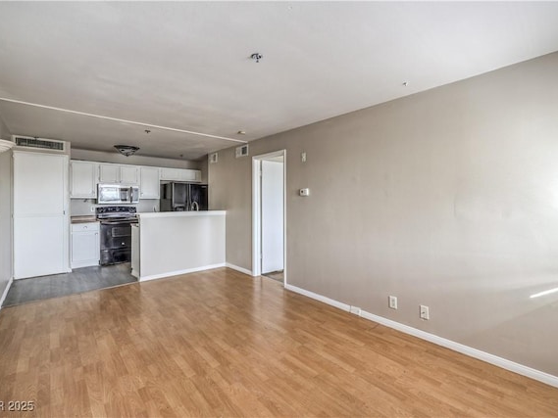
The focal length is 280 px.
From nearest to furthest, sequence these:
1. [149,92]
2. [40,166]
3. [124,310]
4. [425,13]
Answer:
[425,13]
[149,92]
[124,310]
[40,166]

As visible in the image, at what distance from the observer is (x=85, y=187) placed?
6093 millimetres

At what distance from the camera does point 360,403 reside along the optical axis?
75.0 inches

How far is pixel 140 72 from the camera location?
8.00ft

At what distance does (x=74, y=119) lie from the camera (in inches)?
152

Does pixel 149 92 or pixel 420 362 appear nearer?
pixel 420 362

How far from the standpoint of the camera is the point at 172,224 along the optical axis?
17.0 ft

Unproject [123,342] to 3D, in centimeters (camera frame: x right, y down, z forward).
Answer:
(-150, 129, 281)

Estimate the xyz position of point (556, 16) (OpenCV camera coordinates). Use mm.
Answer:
(1648, -1146, 1604)

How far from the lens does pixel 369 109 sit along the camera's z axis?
10.5ft

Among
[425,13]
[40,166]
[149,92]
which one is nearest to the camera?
[425,13]

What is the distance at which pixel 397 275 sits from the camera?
2.97 meters

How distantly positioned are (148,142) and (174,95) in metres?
2.77

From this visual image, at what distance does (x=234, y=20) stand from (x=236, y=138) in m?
3.27

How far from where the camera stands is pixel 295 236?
427cm

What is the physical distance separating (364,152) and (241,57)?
1.76 m

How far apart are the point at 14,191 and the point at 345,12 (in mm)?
5756

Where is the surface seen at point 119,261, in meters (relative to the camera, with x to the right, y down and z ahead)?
(-3.36, 1.12, 6.16)

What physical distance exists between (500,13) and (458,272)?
1.98 metres

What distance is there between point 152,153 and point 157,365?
532 centimetres

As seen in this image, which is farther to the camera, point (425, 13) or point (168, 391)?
point (168, 391)

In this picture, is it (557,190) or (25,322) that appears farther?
(25,322)

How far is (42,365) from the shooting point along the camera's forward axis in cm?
244
